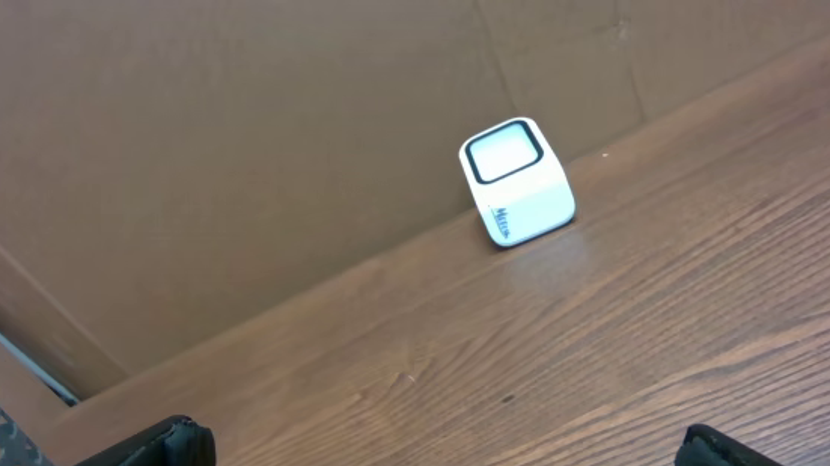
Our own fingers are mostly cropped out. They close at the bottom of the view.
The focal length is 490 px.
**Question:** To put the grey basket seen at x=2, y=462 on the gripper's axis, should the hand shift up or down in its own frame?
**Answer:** You'd move down.

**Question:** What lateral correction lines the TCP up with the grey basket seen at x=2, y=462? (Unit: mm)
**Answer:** 242 millimetres left, roughly.

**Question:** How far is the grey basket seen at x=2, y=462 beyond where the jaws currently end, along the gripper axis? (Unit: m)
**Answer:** Still 0.123 metres.

